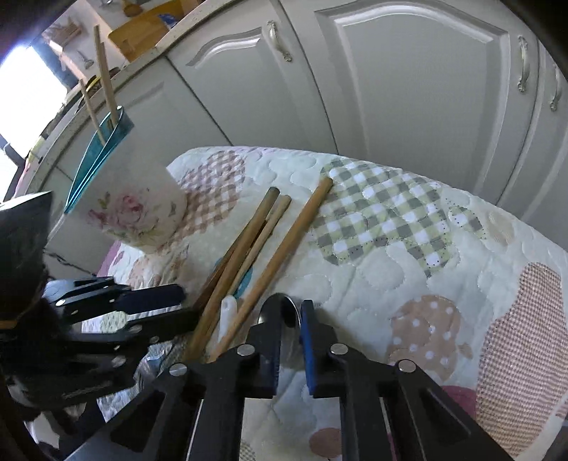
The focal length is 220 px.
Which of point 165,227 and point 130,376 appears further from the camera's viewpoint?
point 165,227

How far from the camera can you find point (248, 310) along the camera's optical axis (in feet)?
0.424

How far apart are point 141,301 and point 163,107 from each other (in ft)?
2.245

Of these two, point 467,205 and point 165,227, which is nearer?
point 467,205

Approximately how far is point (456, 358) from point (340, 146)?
0.561 metres

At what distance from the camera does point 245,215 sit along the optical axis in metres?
0.187

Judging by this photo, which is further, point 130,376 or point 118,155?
point 118,155

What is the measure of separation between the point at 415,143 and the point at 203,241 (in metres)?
0.459

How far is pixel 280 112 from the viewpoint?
0.543m

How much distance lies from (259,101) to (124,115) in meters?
0.470

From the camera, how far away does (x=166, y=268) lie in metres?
0.195

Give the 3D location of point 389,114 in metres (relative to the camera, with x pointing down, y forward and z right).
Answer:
(-0.247, 0.371, 0.215)

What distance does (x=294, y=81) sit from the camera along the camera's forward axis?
1.389 feet

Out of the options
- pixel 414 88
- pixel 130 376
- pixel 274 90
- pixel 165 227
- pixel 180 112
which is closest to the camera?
pixel 130 376

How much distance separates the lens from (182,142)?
26.12 inches

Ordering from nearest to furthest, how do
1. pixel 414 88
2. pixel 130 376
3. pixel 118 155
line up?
pixel 130 376, pixel 118 155, pixel 414 88

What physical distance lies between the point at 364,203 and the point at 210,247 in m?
0.132

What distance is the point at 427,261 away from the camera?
0.110m

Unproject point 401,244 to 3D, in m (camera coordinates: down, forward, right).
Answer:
(0.007, 0.122, 0.073)

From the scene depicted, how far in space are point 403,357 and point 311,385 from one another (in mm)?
62

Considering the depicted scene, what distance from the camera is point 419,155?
41.1 cm

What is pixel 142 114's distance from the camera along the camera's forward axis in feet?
1.659

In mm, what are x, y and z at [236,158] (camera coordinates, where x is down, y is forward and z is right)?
(-84, 240, -55)
